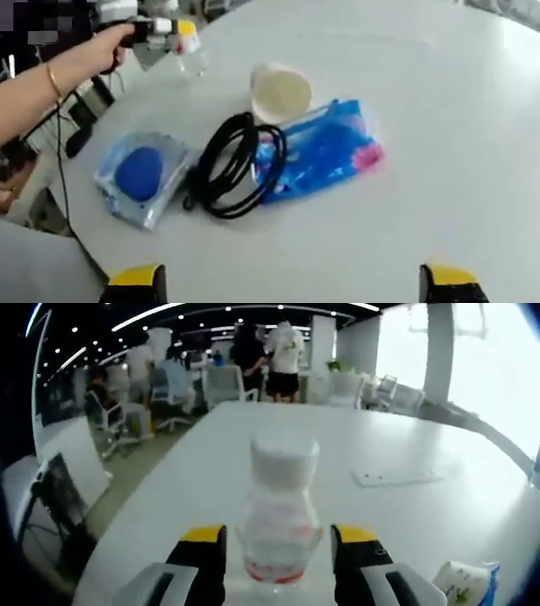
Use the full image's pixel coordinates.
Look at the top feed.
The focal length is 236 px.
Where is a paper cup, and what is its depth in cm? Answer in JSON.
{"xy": [280, 92], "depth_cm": 26.2}
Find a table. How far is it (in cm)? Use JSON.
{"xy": [466, 125], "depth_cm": 23.0}
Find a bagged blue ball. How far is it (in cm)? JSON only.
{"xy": [140, 176], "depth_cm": 26.1}
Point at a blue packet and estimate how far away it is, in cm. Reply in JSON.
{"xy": [322, 150], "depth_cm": 22.3}
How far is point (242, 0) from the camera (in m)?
2.33
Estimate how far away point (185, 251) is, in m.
0.20
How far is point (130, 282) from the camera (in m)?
0.07
